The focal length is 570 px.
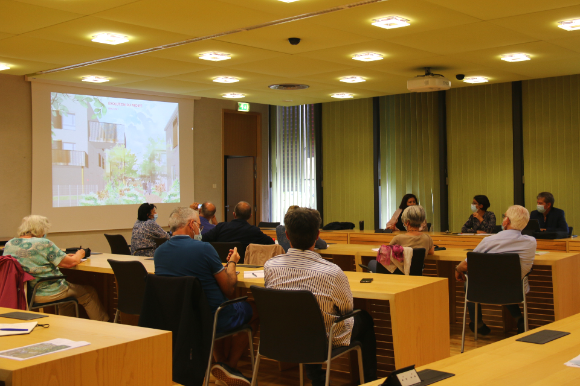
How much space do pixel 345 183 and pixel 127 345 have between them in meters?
8.87

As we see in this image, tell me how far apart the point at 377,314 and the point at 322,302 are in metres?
1.13

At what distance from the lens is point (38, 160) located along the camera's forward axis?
857 centimetres

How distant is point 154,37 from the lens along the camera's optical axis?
220 inches

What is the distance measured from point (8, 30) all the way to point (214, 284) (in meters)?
3.44

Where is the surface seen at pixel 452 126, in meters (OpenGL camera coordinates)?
(2.73, 1.12, -9.57)

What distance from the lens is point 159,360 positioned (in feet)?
7.57

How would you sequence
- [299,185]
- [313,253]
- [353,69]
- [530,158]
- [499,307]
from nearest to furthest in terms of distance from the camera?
[313,253], [499,307], [353,69], [530,158], [299,185]

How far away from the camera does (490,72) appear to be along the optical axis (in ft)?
25.0

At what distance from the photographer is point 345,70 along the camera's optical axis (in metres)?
7.34

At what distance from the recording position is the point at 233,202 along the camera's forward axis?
11.9m

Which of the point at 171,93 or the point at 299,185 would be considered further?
the point at 299,185

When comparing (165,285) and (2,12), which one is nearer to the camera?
(165,285)

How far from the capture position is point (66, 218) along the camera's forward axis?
8.90 m

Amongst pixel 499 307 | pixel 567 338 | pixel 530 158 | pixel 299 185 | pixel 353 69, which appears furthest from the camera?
pixel 299 185

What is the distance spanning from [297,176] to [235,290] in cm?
756

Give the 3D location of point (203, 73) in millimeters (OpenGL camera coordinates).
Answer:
(-1138, 1577, -7523)

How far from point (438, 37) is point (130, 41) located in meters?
3.10

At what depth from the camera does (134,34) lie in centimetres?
548

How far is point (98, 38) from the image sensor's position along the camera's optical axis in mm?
5609

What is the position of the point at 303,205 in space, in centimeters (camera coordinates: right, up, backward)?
(27, -26, -1148)

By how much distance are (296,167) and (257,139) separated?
1.04 meters

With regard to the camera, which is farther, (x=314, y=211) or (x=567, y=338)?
(x=314, y=211)
